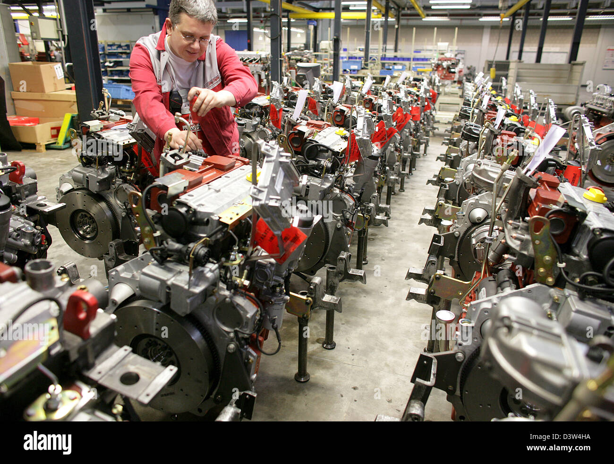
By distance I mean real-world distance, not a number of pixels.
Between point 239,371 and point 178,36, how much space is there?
174 centimetres

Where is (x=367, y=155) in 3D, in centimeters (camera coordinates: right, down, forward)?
(58, -73, 392)

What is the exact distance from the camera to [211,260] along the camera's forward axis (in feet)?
5.72

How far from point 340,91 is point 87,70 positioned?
11.2 ft

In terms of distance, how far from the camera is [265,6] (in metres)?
17.2

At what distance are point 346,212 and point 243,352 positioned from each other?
6.15 feet

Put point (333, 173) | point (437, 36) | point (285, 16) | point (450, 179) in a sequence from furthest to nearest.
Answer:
point (437, 36), point (285, 16), point (450, 179), point (333, 173)

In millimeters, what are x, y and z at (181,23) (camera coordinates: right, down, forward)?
(-652, -1076, 2105)

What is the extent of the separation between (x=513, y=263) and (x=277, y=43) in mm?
6620

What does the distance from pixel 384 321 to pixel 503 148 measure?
1.97 meters

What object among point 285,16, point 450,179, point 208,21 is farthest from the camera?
point 285,16

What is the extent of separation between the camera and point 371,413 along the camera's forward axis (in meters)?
2.36

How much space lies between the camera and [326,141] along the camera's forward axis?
3.49 meters

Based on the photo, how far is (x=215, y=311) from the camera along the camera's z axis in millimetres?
1778

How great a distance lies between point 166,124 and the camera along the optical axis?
2191 mm

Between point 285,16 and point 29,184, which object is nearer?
point 29,184

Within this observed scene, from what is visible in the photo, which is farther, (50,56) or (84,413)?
(50,56)

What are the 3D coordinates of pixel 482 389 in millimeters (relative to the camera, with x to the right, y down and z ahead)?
(791, 705, 1828)

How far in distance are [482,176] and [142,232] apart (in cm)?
254

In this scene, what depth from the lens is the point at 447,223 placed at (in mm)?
3998

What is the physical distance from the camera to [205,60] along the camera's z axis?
2451mm

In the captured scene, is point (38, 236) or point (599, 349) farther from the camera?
point (38, 236)

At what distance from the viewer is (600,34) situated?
18.5 meters
